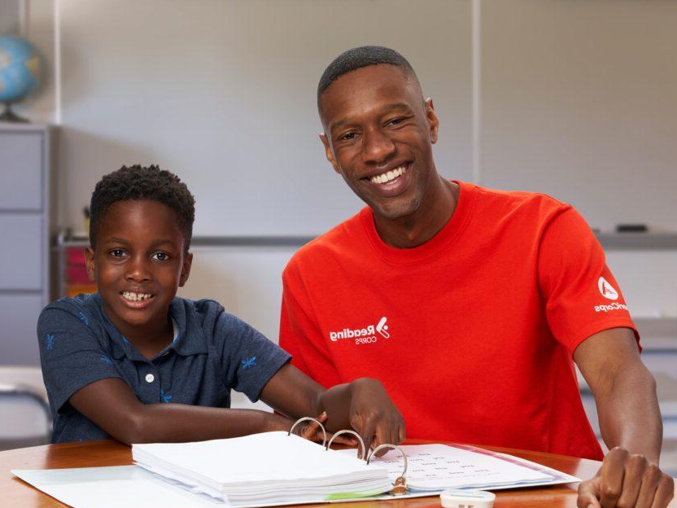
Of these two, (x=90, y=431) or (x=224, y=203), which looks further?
(x=224, y=203)

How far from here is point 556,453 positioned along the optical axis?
68.2 inches

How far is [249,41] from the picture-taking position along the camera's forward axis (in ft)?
16.9

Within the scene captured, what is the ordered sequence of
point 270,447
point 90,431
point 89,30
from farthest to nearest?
point 89,30, point 90,431, point 270,447

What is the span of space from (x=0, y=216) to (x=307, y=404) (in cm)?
359

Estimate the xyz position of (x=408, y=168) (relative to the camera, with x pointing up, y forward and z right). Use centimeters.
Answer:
(16, 175, 13)

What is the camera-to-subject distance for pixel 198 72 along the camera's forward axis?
5164 millimetres

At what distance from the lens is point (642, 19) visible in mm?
5186

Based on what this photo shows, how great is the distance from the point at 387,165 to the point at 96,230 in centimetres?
54

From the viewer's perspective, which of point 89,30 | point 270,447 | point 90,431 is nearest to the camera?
point 270,447

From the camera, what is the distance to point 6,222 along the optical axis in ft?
15.8

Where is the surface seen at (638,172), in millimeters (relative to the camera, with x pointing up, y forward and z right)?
(443, 5226, 1642)

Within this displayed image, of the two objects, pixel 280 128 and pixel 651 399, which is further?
pixel 280 128

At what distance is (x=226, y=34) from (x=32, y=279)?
165 centimetres

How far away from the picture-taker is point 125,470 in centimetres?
126

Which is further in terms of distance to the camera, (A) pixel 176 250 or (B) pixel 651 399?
(A) pixel 176 250

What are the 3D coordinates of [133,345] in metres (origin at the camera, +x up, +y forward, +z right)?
(-0.16, 1.68, -0.36)

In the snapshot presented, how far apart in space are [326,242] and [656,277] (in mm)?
3756

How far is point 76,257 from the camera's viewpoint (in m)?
4.83

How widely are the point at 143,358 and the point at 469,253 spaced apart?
611 mm

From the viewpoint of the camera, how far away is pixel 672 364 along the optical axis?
4364mm

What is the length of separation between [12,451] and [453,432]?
75cm

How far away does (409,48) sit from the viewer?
5.15 m
